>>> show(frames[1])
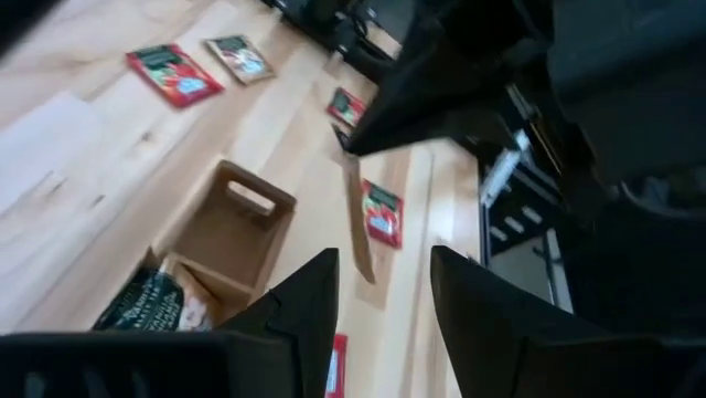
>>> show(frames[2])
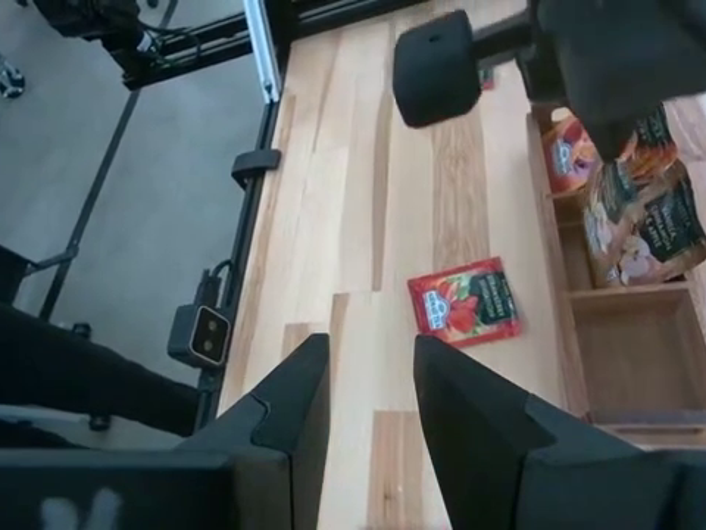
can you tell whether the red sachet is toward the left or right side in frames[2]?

right

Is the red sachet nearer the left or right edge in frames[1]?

left

